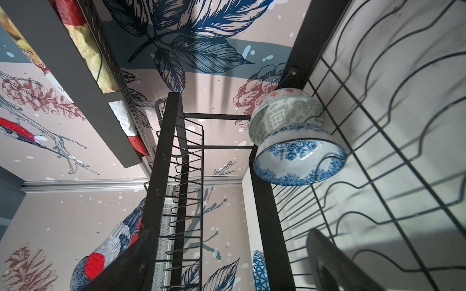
Query: How far am I from the blue-white floral bowl at <297, 161>, measured at the fingertips, in mm? Format: JSON
Result: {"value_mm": 213}
